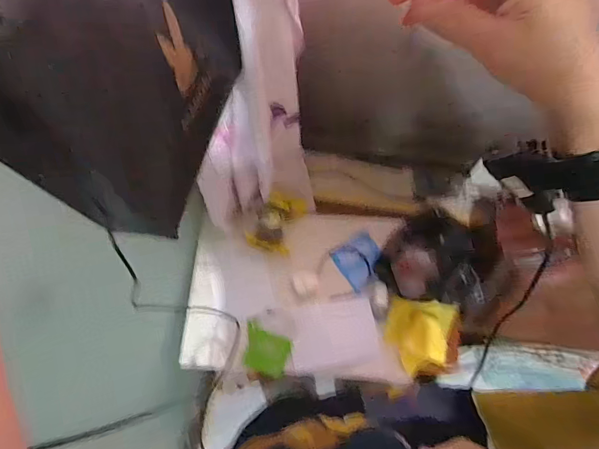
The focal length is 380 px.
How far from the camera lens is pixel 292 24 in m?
0.613

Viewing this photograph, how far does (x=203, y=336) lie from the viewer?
0.924 m

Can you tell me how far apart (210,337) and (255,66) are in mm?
630

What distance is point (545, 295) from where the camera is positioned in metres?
0.884

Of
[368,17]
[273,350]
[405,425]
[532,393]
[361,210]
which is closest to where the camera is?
[532,393]

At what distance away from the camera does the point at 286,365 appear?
914 millimetres

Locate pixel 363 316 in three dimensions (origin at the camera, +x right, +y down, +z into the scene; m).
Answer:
(0.158, 0.227, 0.947)

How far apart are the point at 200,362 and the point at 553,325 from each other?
84.7 centimetres

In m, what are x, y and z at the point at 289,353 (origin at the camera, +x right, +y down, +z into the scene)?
(-0.025, 0.310, 0.922)

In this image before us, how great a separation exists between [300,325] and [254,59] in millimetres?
618

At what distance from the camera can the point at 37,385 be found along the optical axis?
1.833 feet

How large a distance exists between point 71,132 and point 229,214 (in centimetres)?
55.5

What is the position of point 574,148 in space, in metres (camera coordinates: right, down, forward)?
(0.193, -0.053, 0.269)

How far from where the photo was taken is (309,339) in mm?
931

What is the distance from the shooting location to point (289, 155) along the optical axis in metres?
0.952

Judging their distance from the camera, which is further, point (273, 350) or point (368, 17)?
point (273, 350)

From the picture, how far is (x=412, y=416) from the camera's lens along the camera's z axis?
18.10 inches

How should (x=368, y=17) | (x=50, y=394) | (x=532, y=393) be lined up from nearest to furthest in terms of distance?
(x=532, y=393), (x=50, y=394), (x=368, y=17)

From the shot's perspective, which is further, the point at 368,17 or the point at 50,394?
the point at 368,17

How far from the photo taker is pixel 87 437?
60.7 cm

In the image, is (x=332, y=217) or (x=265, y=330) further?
(x=332, y=217)

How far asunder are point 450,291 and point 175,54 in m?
0.709

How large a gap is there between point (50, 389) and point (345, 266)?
0.669 m
